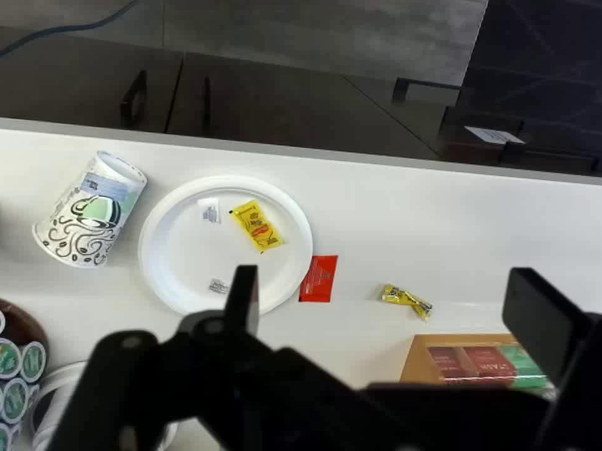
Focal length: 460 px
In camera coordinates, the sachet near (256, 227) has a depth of 24 inches.
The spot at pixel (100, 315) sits 25 inches from the camera.
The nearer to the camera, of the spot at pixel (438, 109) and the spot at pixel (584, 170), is the spot at pixel (584, 170).
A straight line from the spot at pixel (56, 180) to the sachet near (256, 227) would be 10 inches long.
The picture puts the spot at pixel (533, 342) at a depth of 6 inches.
